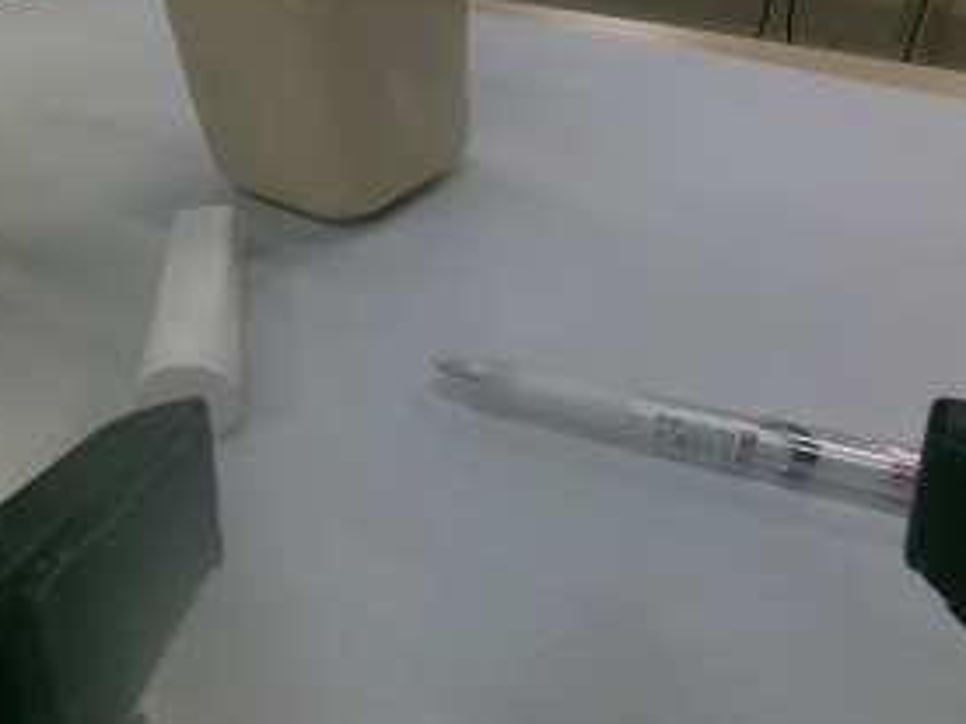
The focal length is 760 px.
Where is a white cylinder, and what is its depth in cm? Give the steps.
Location: (190, 351)
Edge pixels: (155, 321), (239, 321)
Apparent size = 239 − 155 = 84 px
Actual size ≈ 2.0 cm
Distance from the camera = focal length × actual size ÷ apparent size = 760 × 2.0 ÷ 84 = 18.1 cm
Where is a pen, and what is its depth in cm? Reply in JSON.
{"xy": [722, 438], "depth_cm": 17.7}
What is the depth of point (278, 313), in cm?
23.0
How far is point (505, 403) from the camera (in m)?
0.194
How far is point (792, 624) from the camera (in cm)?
14.8
